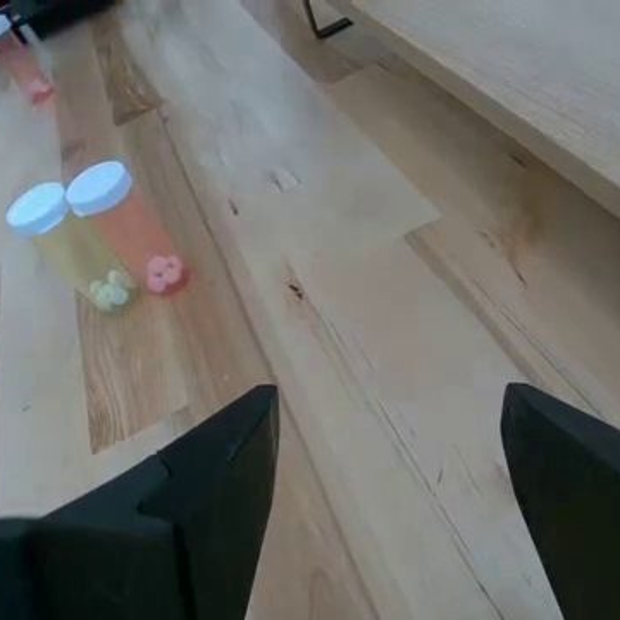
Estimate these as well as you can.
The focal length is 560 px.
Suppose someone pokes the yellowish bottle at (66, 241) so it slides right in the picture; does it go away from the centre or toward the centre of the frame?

toward the centre

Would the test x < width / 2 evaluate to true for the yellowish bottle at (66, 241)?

yes

